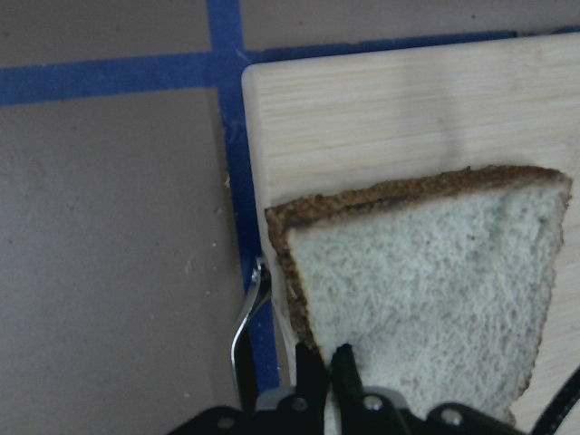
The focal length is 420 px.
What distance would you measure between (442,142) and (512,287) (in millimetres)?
60

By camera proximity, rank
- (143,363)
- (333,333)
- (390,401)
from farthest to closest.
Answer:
(143,363) → (333,333) → (390,401)

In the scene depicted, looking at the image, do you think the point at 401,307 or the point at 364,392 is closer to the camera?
the point at 364,392

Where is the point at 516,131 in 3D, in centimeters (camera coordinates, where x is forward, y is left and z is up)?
(15.1, -8.0, 3.1)

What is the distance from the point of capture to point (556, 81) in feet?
0.48

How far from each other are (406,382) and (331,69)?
112mm

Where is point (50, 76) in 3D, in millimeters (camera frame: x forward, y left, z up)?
(119, 69, 40)

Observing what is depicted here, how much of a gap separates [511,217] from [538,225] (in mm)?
12

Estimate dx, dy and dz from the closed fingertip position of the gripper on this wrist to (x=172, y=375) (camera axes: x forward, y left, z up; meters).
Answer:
(0.002, 0.058, -0.003)

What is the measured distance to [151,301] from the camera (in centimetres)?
15.0

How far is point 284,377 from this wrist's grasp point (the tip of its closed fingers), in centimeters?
2.4

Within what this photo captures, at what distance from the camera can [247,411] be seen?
0.573 feet

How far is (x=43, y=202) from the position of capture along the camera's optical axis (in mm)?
130

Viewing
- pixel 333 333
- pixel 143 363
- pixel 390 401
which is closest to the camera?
pixel 390 401

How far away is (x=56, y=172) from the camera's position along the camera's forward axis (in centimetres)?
12.8

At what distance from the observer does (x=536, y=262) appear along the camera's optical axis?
153 millimetres

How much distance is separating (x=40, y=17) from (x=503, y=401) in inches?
8.21

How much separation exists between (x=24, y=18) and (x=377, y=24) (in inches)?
4.11

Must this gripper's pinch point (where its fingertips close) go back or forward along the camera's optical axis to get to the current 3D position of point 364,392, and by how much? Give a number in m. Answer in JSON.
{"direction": "back", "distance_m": 0.040}

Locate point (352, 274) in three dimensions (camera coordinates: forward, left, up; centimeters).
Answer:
(13.3, -1.9, -1.8)

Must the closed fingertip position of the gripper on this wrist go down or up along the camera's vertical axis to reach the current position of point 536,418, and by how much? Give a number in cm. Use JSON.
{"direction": "down", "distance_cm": 4.3}

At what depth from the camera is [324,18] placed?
0.13 meters

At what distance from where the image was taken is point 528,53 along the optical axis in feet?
0.47

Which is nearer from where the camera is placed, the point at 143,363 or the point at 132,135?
the point at 132,135

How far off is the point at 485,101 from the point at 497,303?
7.2 centimetres

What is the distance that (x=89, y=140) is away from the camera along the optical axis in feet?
0.42

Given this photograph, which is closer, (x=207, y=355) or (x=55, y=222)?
(x=55, y=222)
